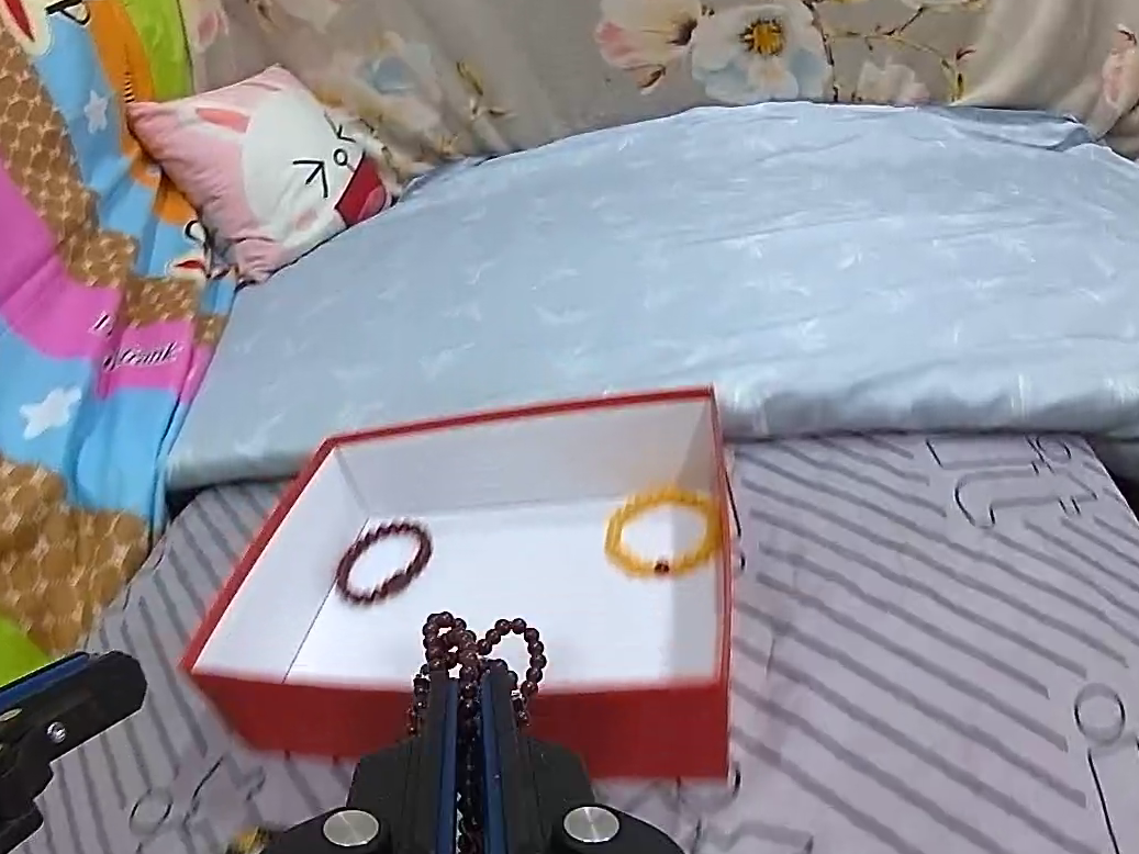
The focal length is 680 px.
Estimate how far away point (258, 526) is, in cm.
47.9
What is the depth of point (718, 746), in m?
0.220
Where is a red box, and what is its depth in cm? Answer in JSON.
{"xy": [517, 494], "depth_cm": 39.8}
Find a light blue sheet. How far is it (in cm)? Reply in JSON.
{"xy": [840, 266], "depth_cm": 46.3}
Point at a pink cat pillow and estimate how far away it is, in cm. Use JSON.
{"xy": [267, 167], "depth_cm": 86.9}
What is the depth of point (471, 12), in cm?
84.8
